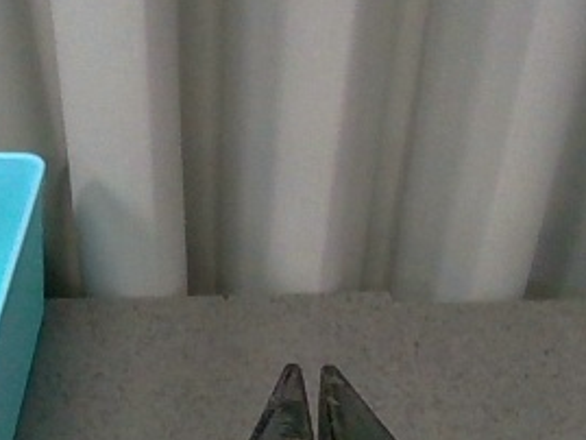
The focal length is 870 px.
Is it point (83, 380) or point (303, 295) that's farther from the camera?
point (303, 295)
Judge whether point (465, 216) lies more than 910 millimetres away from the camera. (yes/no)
no
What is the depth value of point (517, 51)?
about 484 millimetres
